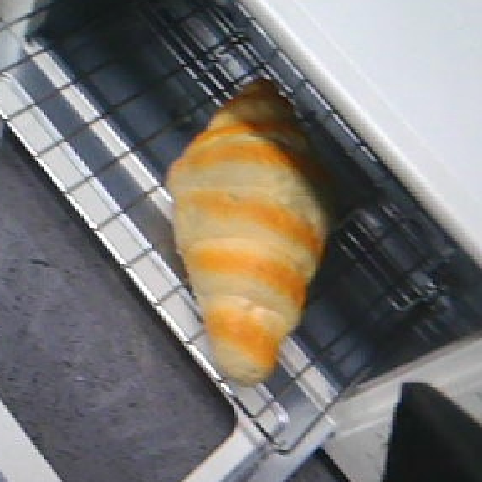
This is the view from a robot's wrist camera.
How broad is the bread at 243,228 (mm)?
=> about 71mm
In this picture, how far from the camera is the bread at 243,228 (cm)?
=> about 35.8cm
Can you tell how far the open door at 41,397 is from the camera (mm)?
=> about 415mm
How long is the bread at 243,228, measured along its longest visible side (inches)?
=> about 4.4in
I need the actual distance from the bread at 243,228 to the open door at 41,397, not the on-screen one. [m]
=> about 0.143m
